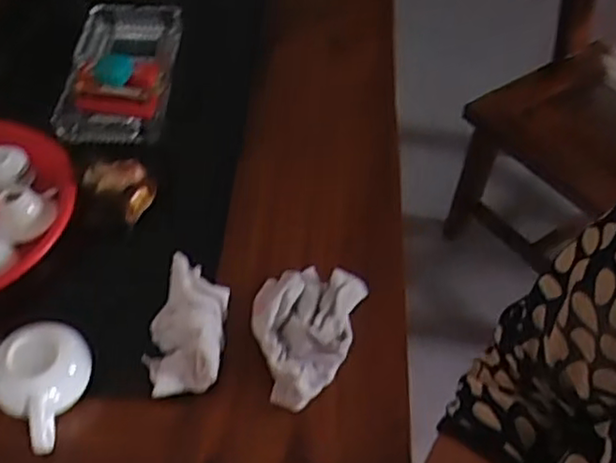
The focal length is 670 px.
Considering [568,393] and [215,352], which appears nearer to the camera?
[568,393]

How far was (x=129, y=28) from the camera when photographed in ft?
2.959

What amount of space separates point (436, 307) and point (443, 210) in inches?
11.51

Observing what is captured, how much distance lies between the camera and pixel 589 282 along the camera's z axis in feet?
1.036

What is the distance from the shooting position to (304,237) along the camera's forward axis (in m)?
0.814

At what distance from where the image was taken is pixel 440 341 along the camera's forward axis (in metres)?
1.455

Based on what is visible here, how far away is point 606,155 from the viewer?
138.9 cm

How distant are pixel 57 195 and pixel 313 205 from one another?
288 millimetres

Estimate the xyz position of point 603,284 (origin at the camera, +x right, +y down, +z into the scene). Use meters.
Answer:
(0.137, 0.024, 0.308)

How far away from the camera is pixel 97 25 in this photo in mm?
887

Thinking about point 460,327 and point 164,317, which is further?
point 460,327

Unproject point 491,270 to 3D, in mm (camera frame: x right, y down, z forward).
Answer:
(414, 87, 1502)

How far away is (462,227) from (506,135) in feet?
0.800

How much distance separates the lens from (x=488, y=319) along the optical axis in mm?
1472

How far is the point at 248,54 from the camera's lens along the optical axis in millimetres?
1291

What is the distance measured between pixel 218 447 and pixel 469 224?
42.63 inches

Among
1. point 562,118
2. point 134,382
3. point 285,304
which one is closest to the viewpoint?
point 285,304

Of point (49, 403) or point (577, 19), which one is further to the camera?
point (577, 19)

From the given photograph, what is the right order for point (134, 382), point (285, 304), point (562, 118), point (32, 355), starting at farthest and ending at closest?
point (562, 118)
point (134, 382)
point (285, 304)
point (32, 355)

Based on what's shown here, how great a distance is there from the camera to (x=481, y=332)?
1.469 meters

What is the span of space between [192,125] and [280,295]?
0.306m

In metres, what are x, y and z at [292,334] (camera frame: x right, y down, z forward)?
(-0.014, 0.091, 0.588)

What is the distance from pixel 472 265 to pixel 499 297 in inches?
3.72
